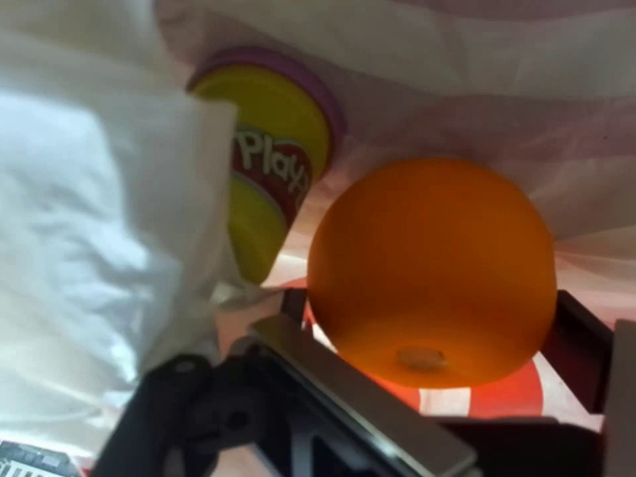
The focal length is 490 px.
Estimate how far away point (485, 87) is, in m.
0.13
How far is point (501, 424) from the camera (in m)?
0.09
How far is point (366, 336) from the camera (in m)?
0.13
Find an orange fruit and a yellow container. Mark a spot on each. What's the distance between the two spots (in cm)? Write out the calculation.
Orange fruit: at (429, 259), depth ≈ 12.1 cm
Yellow container: at (281, 152), depth ≈ 12.3 cm
Difference in the image plane ≈ 4.6 cm
Depth difference = 12.3 - 12.1 = 0.2 cm
Distance = √(difference in the image plane² + depth difference²) = √(4.6² + 0.2²) = 4.6 cm
